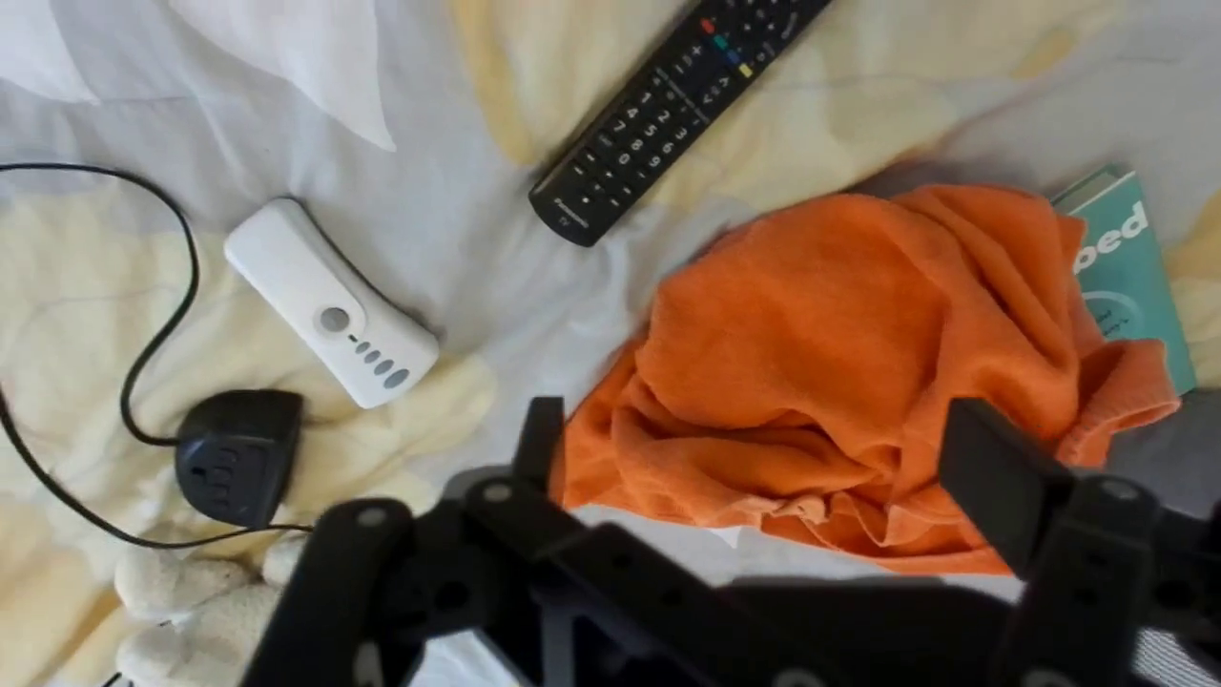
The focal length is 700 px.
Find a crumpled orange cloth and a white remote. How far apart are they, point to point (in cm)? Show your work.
Crumpled orange cloth: pixel (800, 323), depth ≈ 41.1 cm
White remote: pixel (330, 301), depth ≈ 39.8 cm
Difference across the image ≈ 27.1 cm
Depth difference = 41.1 - 39.8 = 1.3 cm
Total distance = √(difference across the image² + depth difference²) = √(27.1² + 1.3²) = 27.1 cm
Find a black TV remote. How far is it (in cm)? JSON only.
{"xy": [667, 124], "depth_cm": 38.7}
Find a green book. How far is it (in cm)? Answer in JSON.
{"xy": [1129, 268], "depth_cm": 50.0}
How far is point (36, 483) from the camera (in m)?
0.452
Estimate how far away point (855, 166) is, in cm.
41.2
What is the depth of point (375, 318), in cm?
41.0
